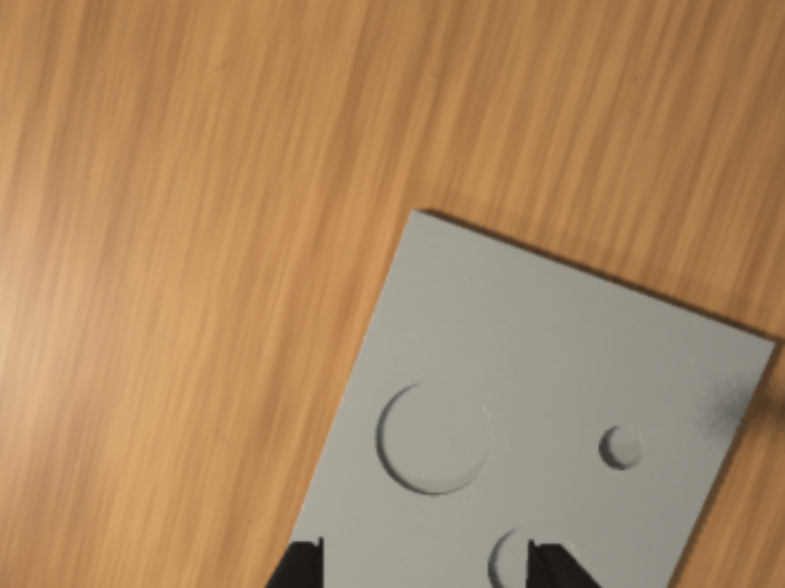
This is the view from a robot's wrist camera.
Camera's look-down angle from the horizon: 89°
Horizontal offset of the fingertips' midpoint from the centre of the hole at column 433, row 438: 0.012 m
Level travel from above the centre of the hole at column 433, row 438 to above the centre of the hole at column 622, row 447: 0.070 m
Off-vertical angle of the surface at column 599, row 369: 90°
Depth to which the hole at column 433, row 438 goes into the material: 0.003 m
